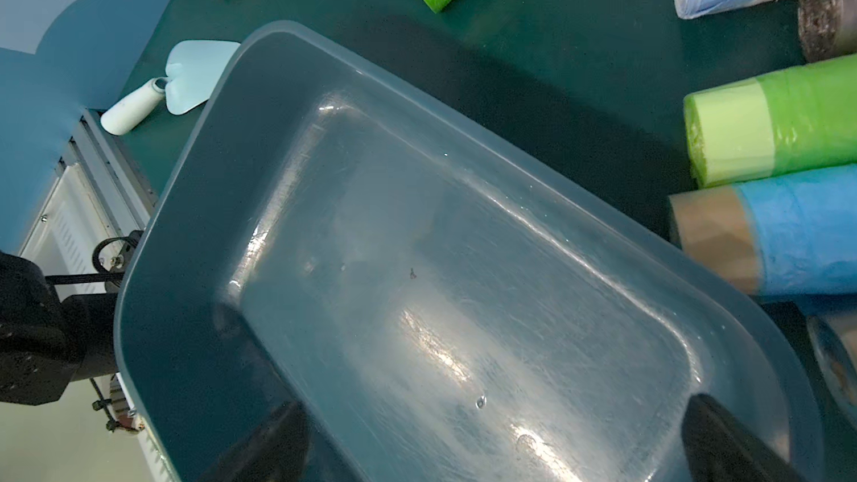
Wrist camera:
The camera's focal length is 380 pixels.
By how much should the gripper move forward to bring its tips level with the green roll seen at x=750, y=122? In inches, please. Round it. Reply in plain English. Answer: The forward offset of the green roll seen at x=750, y=122 from the gripper's fingertips along the approach axis is 4 in.
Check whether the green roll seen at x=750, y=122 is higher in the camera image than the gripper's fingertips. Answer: Yes.
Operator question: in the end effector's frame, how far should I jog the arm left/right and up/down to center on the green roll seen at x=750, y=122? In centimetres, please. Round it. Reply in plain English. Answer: The sideways and vertical offset from the gripper's axis to the green roll seen at x=750, y=122 is 11 cm to the right and 5 cm up.
